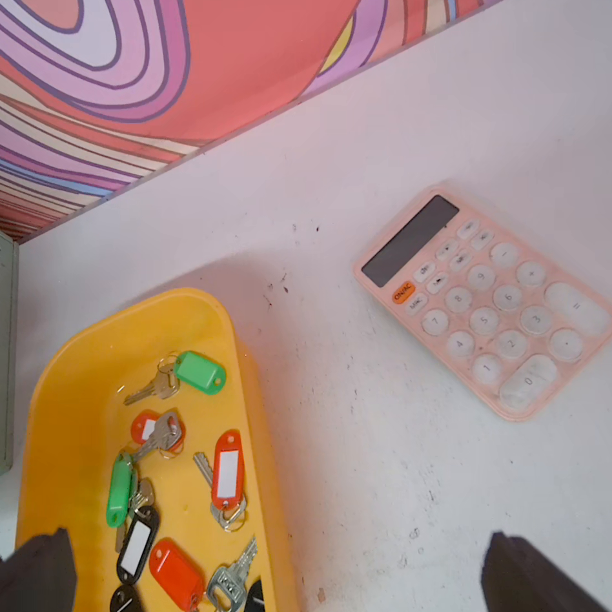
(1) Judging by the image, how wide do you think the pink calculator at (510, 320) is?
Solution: 9.0 centimeters
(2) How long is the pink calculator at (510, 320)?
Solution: 14.8 centimeters
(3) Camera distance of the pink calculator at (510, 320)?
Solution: 26.6 centimeters
